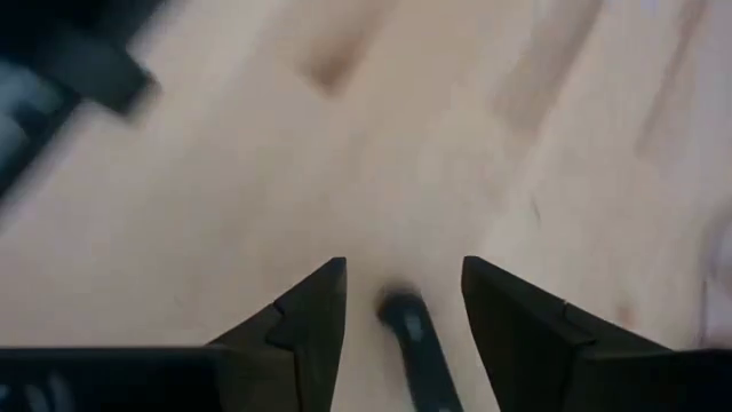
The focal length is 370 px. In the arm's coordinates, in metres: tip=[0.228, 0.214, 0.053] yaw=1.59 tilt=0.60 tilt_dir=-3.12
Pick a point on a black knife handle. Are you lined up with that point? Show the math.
Black knife handle: at (414, 337)
Spot straight below the gripper: (392, 278)
Gap right in the image ≈ 0.009 m
Gap up in the image ≈ -0.024 m
Image right, in the arm's axes = (cos(yaw), sin(yaw)) = (cos(1.59), sin(1.59)) = (-0.019, 1.000)
Image up, in the arm's axes = (-sin(yaw), cos(yaw)) = (-1.000, -0.019)
Move = gap right × image right + gap up × image up = 0.009 × (-0.019, 1.000) + (-0.024) × (-1.000, -0.019) = (0.024, 0.009) m
Target = tip + move = (0.228, 0.214) + (0.024, 0.009) = (0.252, 0.223) m
Length of the move = √(0.024² + 0.009²) = 0.026 m
Lined up (within 0.02 m)? 0.026 ≥ 0.02, so no
